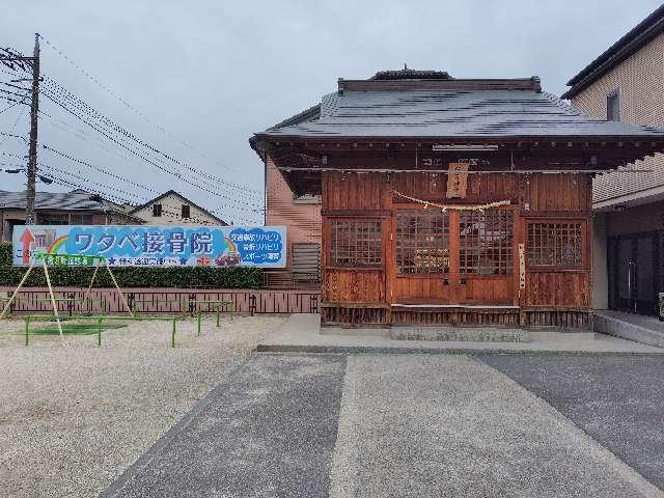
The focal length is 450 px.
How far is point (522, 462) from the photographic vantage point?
13.0 ft

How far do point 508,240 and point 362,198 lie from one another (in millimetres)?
3465

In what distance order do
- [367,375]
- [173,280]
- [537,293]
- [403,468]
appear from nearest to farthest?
[403,468] < [367,375] < [537,293] < [173,280]

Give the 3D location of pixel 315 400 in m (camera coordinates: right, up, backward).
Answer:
(-0.21, -1.96, -5.75)

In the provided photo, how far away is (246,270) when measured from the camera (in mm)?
17859

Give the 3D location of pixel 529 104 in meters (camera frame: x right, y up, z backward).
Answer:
(5.19, 3.80, -11.70)

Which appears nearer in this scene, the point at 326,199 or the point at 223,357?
the point at 223,357

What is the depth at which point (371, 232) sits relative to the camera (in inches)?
405

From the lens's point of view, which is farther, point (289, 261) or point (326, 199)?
point (289, 261)

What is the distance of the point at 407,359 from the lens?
8289mm

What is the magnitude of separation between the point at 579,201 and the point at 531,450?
24.8 feet

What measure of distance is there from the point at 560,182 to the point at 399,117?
158 inches

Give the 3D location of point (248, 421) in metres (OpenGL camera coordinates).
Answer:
(-0.93, -1.93, -4.98)

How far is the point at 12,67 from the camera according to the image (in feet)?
67.3

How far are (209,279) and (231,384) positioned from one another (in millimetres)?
11809

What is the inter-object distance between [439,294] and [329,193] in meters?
3.43

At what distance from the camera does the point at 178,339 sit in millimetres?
10547

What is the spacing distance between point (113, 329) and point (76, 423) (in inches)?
319

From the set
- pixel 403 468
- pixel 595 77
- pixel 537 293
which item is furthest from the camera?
pixel 595 77

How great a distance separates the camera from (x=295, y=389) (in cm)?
629

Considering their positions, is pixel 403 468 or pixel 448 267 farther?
pixel 448 267

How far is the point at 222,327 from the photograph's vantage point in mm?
12641

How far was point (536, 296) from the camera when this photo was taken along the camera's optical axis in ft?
33.1
